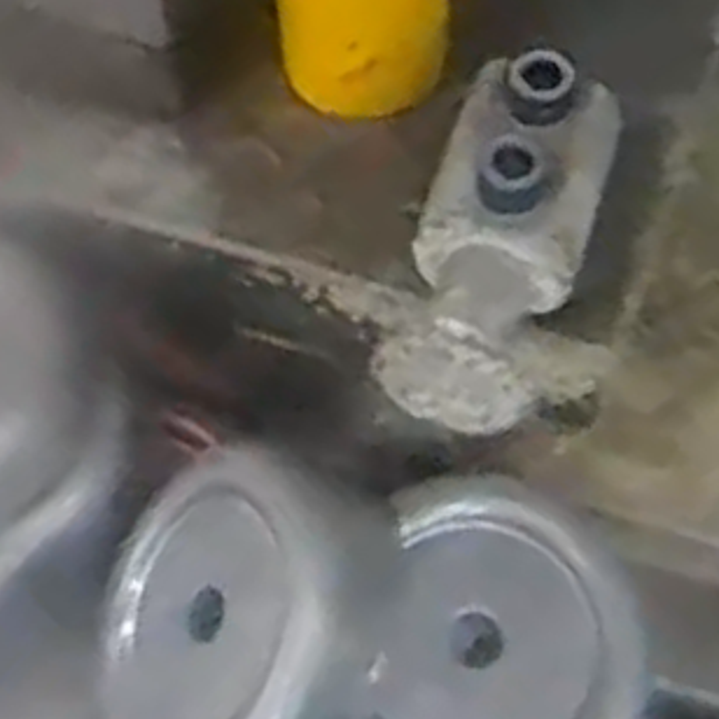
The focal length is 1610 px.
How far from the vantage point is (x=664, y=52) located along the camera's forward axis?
1.645 feet

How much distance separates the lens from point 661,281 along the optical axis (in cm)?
57.8

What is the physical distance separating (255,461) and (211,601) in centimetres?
4.1

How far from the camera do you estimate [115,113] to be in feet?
1.60

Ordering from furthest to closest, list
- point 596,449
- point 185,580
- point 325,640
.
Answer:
point 596,449, point 185,580, point 325,640

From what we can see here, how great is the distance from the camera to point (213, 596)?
1.470 ft

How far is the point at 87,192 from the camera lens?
0.49 metres

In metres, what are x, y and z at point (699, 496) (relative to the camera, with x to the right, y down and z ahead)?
(0.114, 0.046, 0.538)

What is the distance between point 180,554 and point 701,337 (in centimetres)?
21.1

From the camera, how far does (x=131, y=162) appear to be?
19.11 inches

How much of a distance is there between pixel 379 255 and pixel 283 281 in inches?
1.15

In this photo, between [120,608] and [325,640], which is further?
[120,608]

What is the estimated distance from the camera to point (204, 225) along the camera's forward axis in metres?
0.48

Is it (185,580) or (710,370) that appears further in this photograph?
(710,370)

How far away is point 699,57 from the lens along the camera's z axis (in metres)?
0.50

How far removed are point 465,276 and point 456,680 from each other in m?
0.12

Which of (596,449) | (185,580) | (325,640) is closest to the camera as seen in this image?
(325,640)

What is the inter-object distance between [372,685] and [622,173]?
164mm

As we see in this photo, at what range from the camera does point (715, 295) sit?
574mm

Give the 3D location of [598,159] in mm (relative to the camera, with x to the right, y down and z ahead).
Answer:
(66, -55, 442)

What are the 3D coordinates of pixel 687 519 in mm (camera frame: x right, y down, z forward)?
(109, 53, 535)

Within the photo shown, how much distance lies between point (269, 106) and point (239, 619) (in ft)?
0.51
